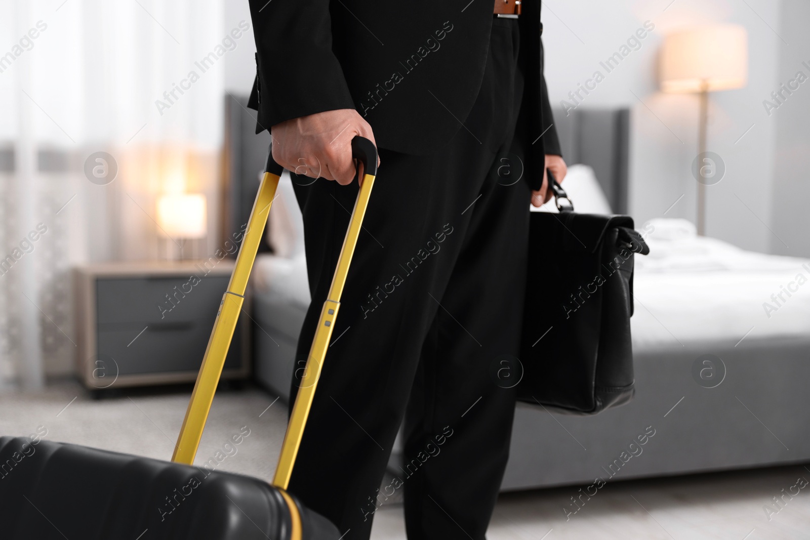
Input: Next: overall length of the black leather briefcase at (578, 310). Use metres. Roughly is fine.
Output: About 0.4 m
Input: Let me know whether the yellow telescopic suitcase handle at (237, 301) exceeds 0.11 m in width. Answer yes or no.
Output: Yes
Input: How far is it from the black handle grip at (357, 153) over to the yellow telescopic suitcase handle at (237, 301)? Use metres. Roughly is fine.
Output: About 0.3 m
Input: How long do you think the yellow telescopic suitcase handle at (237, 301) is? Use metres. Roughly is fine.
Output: About 0.5 m
